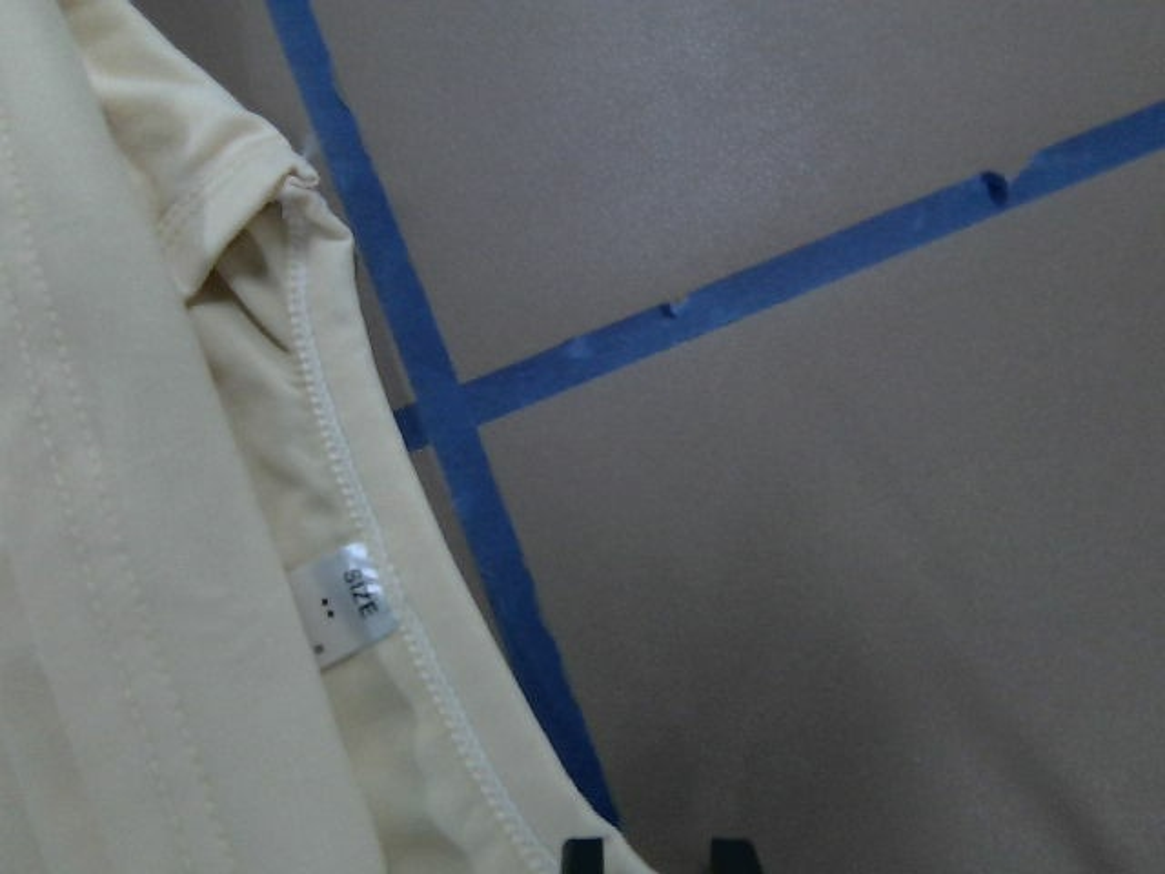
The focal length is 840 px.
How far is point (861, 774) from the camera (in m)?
0.159
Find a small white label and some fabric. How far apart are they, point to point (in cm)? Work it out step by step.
Small white label: pixel (337, 590), depth ≈ 17.1 cm
Fabric: pixel (201, 441), depth ≈ 16.9 cm
Gap across the image ≈ 4.0 cm
Depth gap = 17.1 - 16.9 = 0.2 cm
Distance = √(gap across the image² + depth gap²) = √(4.0² + 0.2²) = 4.0 cm
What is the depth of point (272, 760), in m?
0.157
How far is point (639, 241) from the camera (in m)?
0.186
